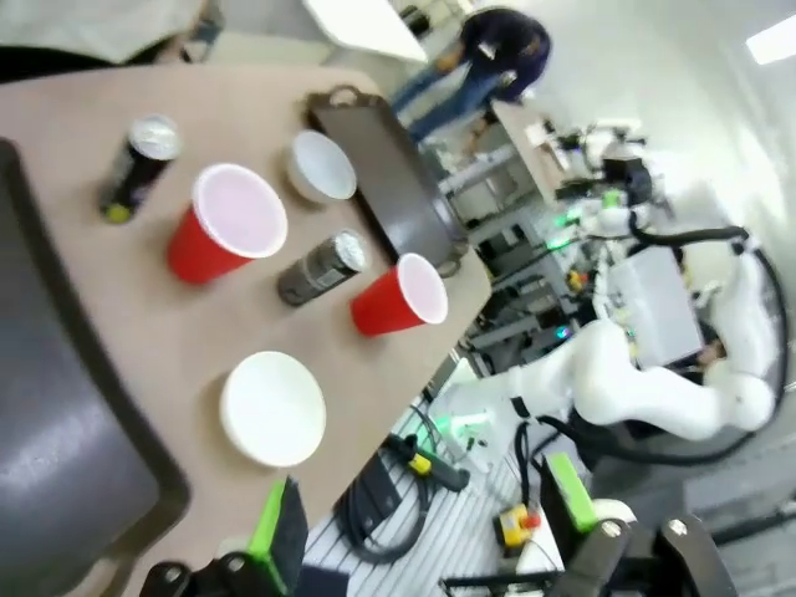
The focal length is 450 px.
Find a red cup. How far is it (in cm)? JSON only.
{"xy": [407, 297], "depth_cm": 54.5}
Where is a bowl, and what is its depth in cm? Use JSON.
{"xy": [271, 397], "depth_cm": 41.9}
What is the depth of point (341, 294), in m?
0.620
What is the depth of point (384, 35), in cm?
116.4
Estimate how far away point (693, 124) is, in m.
2.724
